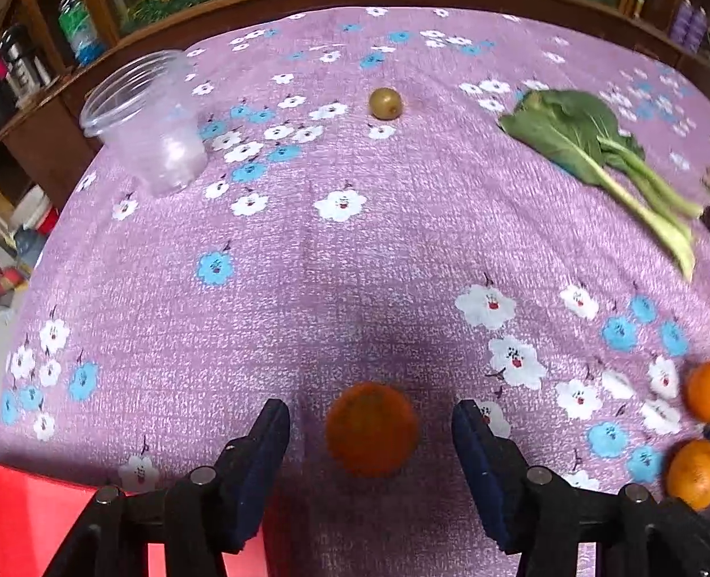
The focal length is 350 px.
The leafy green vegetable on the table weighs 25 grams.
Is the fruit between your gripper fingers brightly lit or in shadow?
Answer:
In shadow
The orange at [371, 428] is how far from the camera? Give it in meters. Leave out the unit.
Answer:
0.106
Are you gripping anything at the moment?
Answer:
No, your fingers are open on either side of an orange fruit without touching it.
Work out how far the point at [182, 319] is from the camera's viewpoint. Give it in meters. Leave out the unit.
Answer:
0.162
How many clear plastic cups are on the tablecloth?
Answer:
One
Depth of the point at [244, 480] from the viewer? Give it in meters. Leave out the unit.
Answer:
0.072
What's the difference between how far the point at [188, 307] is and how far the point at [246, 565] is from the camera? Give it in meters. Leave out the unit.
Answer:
0.066
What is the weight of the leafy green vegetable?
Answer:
The leafy green vegetable weighs 25 grams.
